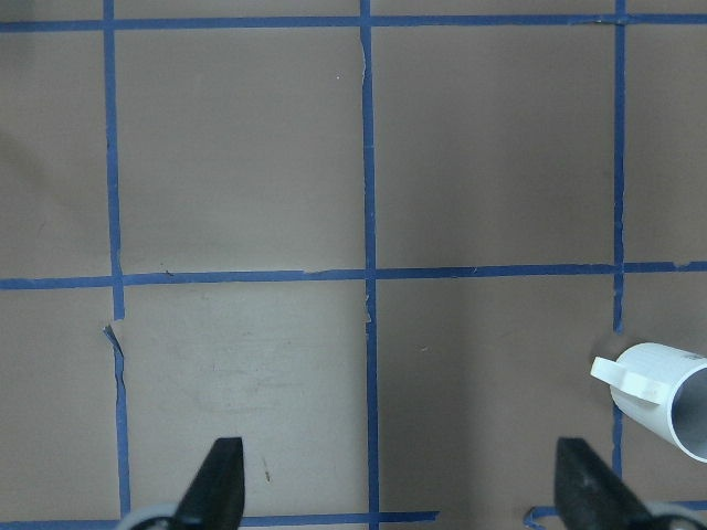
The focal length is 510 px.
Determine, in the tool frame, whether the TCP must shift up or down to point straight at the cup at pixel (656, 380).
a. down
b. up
a.
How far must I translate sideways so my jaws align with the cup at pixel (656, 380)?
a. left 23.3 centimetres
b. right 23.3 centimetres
b.
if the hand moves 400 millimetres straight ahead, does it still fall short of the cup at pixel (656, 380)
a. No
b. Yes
a.
